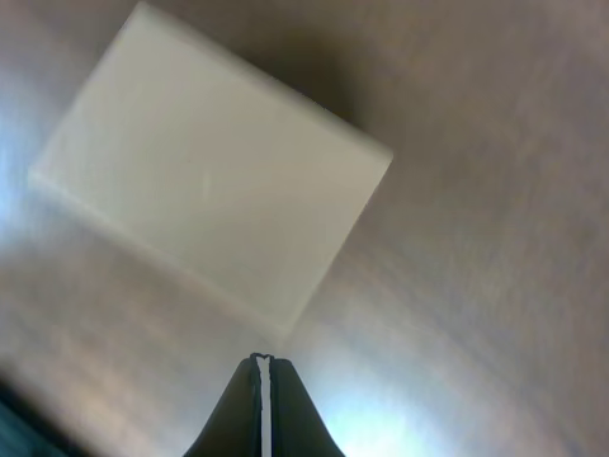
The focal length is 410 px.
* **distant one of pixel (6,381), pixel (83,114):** Pixel (6,381)
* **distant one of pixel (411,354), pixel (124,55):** Pixel (411,354)
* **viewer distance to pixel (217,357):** 0.393 metres
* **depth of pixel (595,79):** 0.371 metres
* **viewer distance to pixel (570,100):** 0.372 metres
